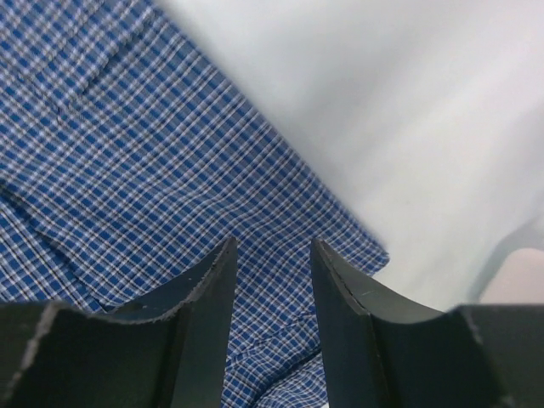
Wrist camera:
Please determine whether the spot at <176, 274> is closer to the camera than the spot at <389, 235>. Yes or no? Yes
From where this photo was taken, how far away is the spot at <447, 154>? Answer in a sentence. The spot at <447, 154> has a depth from the camera of 8.0 inches.
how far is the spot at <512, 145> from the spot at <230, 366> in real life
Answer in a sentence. The distance separating the spot at <230, 366> and the spot at <512, 145> is roughly 8.8 inches.
